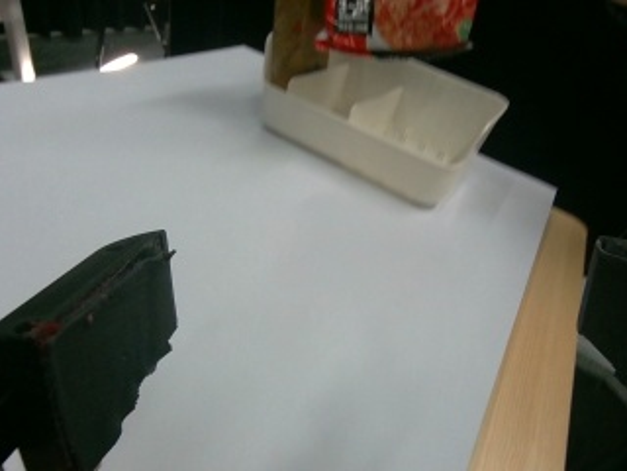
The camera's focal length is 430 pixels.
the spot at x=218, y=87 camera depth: 52 cm
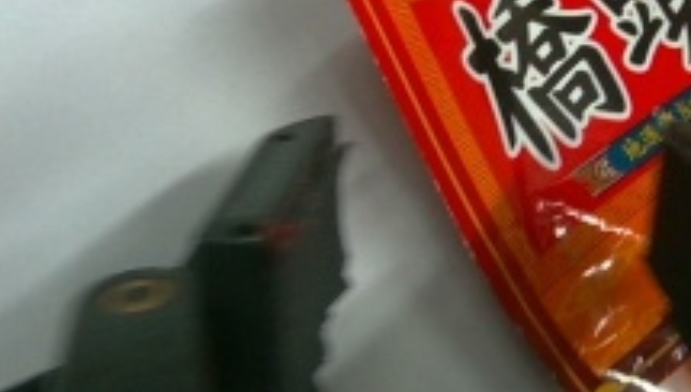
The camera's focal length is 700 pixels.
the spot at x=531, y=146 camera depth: 12 cm
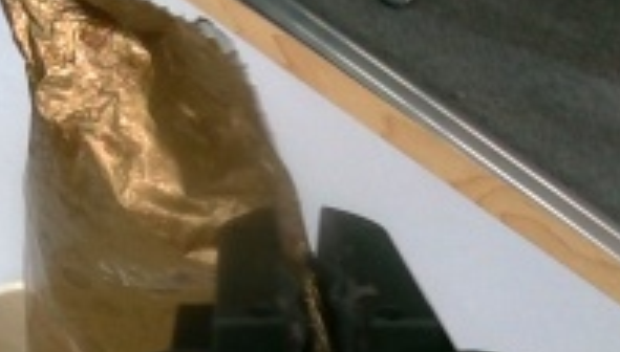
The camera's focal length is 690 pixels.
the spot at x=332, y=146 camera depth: 34 cm
